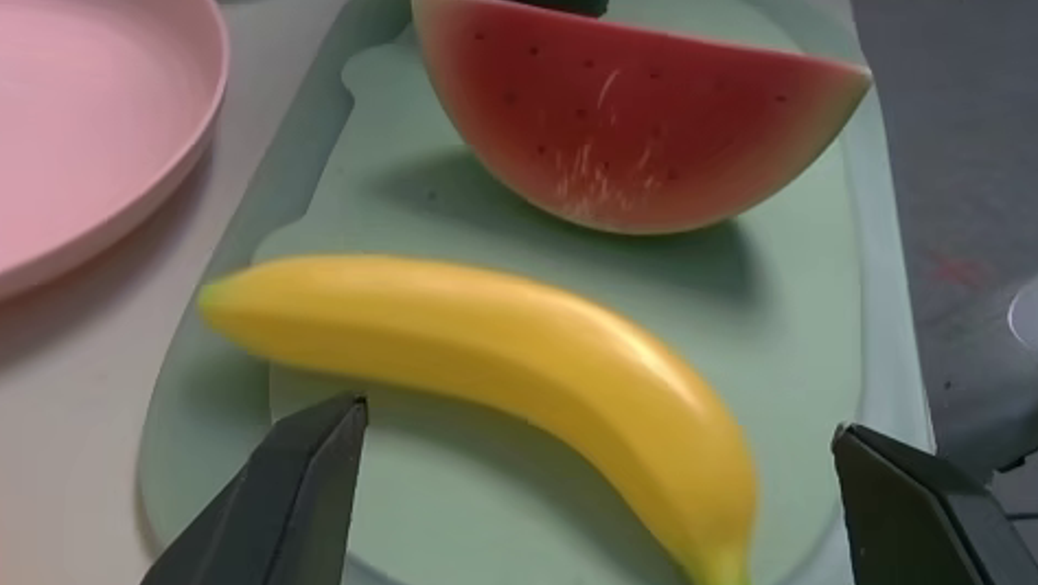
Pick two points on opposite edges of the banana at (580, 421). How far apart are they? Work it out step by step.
Real size: about 14.1 cm
Edge pixels: (308, 257), (754, 526)
Size in pixels = sqrt((754 - 308)^2 + (526 - 257)^2) = 521 px
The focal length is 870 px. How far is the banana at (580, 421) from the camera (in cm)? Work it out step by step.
Depth = focal length * real size / size in pixels = 870 * 14.1 / 521 = 23.5 cm
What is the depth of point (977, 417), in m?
0.56
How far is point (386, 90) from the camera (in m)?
0.33
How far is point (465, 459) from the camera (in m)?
0.24
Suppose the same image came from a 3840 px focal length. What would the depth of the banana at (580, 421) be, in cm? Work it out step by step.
Depth = focal length * real size / size in pixels = 3840 * 14.1 / 521 = 103.9 cm
